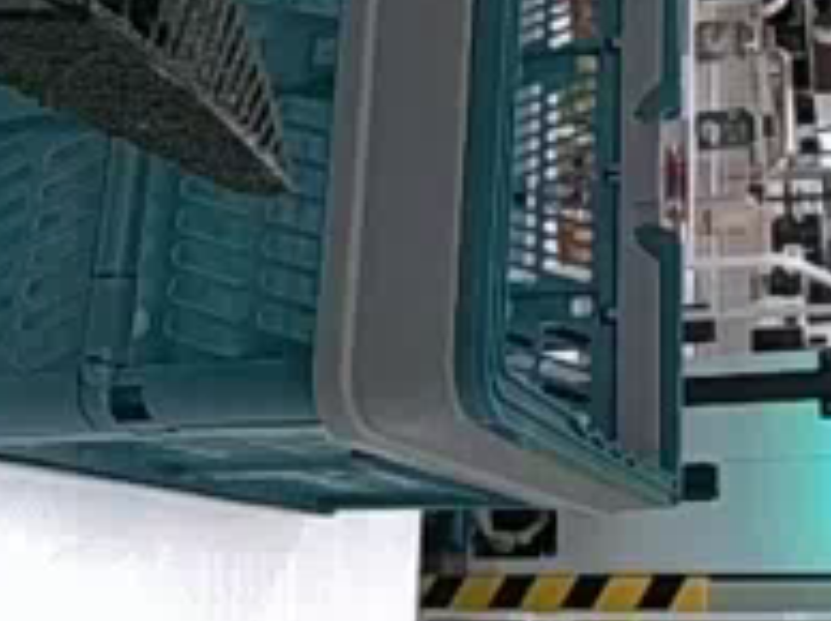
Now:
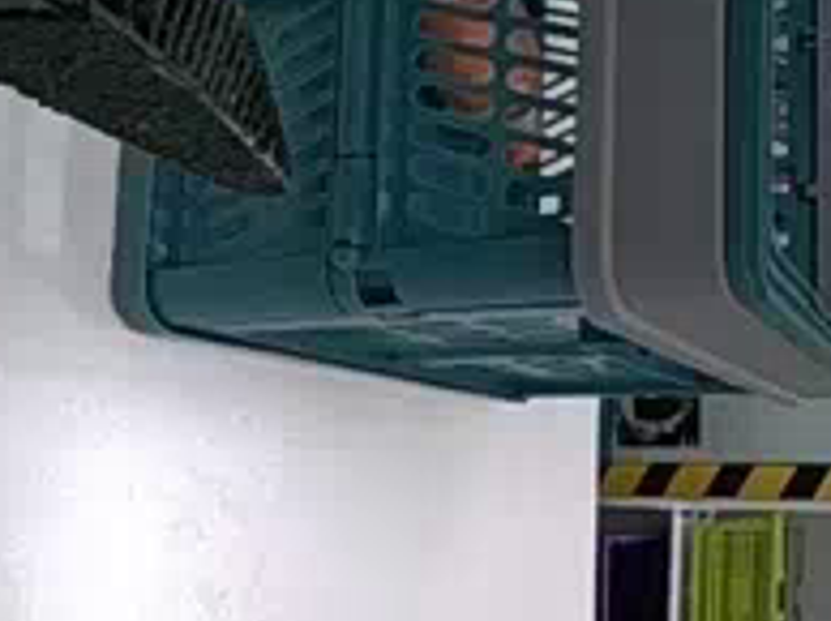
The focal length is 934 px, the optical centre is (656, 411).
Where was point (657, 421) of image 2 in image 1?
[513, 533]
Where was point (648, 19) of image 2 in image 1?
[394, 162]
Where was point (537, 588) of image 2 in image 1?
out of view
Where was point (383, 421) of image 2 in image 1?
[167, 535]
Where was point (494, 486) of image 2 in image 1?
[296, 600]
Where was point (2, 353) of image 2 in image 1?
out of view
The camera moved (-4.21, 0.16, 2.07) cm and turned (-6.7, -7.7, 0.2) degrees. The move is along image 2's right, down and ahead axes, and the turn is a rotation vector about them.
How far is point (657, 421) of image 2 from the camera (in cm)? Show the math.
In image 1: (513, 533)
Lens distortion: small
With the camera's turn undone = (513, 533) rotated by (6.7, 7.7, -0.2) degrees = (641, 422)
Shift in x = 641 − 657 = -16 px
Pixels from centre = 641 − 656 = -15 px
Depth = (focal length × move right − pixels from centre × move ahead) / shift = (934 × (-4.21) − (-15) × 2.07) / (-16) = (-3932.14 − (-31.05)) / (-16) = -3901.09 / (-16) = 243.8 cm
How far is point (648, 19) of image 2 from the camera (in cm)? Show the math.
In image 1: (394, 162)
Lens distortion: small
With the camera's turn undone = (394, 162) rotated by (6.7, 7.7, -0.2) degrees = (517, 50)
Shift in x = 517 − 648 = -131 px
Pixels from centre = 517 − 656 = -139 px
Depth = (focal length × move right − pixels from centre × move ahead) / shift = (934 × (-4.21) − (-139) × 2.07) / (-131) = (-3932.14 − (-287.73)) / (-131) = -3644.41 / (-131) = 27.8 cm
